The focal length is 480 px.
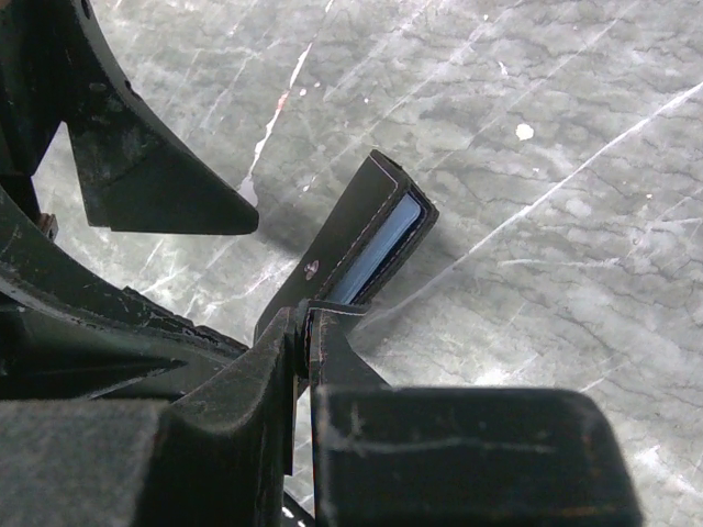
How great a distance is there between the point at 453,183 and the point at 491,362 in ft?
0.275

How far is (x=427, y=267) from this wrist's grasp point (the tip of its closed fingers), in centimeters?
9.5

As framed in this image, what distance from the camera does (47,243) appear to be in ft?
0.352

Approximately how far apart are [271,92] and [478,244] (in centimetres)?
13.5

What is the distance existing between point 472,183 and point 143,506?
0.209 metres

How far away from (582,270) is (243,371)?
0.541 ft

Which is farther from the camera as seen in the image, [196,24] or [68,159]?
[68,159]

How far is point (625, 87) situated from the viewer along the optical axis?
0.196 m

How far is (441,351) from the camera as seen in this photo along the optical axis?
229 mm

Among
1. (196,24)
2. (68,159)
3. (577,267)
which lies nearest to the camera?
(577,267)

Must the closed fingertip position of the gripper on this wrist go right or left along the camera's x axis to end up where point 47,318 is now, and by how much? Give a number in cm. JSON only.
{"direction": "left", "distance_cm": 6.6}

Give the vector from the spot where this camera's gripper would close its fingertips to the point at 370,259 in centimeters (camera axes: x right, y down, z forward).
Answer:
(2.0, -1.9, 2.4)

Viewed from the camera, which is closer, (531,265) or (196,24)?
(531,265)

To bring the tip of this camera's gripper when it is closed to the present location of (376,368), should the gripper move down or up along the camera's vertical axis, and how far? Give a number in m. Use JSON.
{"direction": "down", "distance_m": 0.035}

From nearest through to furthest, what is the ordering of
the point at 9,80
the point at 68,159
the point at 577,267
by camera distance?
the point at 9,80
the point at 577,267
the point at 68,159

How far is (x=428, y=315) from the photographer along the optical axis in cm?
23.0

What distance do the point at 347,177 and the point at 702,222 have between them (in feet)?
0.492

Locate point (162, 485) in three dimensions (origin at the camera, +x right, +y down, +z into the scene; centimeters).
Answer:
(-1.3, 1.5, 3.1)

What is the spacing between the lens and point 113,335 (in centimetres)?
12.8

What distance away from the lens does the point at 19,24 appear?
14.2 centimetres

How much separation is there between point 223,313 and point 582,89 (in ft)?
0.693

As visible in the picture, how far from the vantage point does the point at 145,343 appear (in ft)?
0.434

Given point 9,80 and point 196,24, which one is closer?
point 9,80

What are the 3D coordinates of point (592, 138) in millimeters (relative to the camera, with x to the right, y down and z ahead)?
(100, -52, 202)

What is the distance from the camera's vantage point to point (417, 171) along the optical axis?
0.228 meters

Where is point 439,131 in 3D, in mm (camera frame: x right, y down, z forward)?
(41, -62, 224)

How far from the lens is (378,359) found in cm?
23.7
